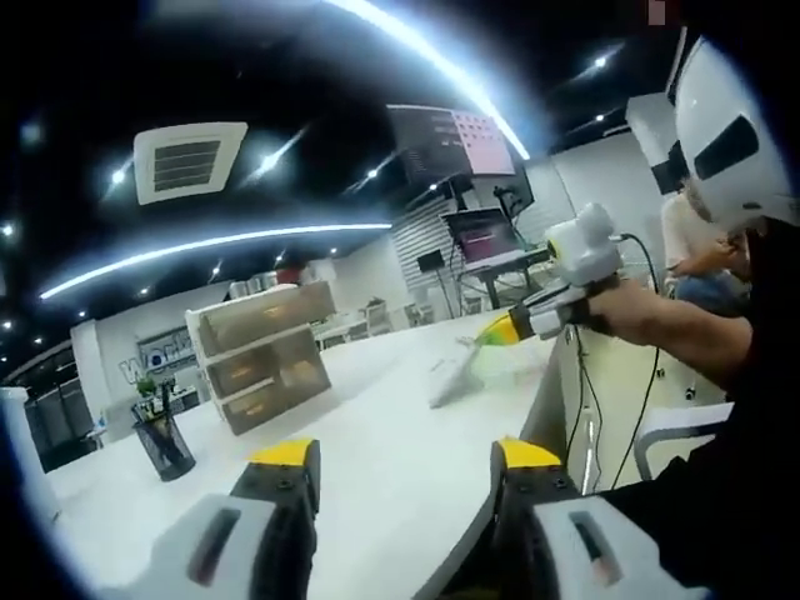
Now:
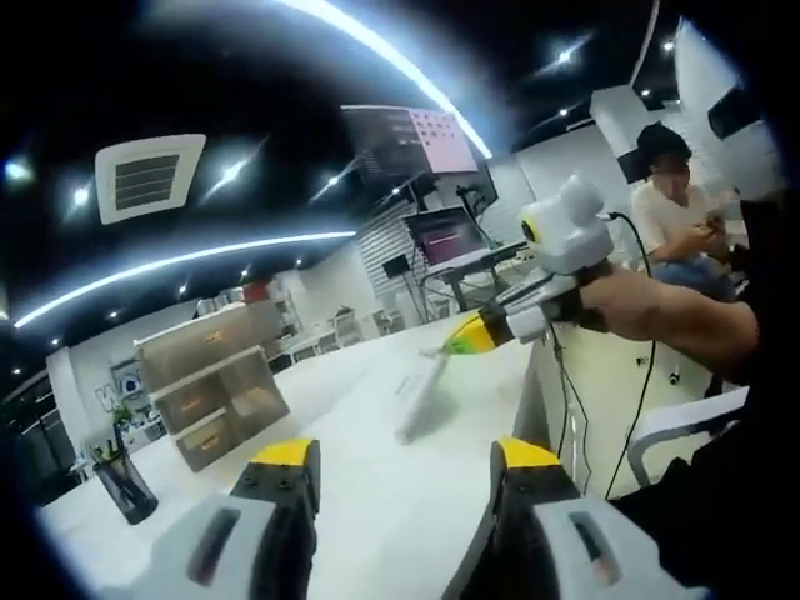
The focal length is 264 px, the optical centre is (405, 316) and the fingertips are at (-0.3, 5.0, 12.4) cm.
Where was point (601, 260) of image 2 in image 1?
[610, 275]
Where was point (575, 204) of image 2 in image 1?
[588, 229]
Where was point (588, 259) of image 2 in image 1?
[597, 274]
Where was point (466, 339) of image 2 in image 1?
[496, 333]
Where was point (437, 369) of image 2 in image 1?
[469, 356]
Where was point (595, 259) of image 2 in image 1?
[604, 274]
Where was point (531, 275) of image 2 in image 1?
[553, 284]
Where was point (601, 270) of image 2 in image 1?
[608, 284]
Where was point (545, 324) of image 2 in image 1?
[560, 325]
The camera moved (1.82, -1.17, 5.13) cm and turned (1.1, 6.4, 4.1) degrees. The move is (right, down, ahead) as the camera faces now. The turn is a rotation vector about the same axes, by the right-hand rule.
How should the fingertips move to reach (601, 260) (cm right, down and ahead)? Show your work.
Same point in image 1: (610, 275)
Lens distortion: too large to triangulate
Depth: about 17.7 cm
Right of the camera: about 16.9 cm
Down from the camera: about -4.8 cm
From the fingertips = (right, down, depth) - fingertips = (16.9, -4.8, 17.7) - (-0.3, 5.0, 12.4) = (17.2, -9.8, 5.3) cm
Between the fingers? no
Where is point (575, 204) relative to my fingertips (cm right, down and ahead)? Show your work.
Same point in image 1: (588, 229)
Lens distortion: too large to triangulate
Depth: about 16.3 cm
Right of the camera: about 13.5 cm
Down from the camera: about -8.9 cm
From the fingertips = (right, down, depth) - fingertips = (13.5, -8.9, 16.3) - (-0.3, 5.0, 12.4) = (13.8, -13.9, 3.9) cm
Between the fingers? no
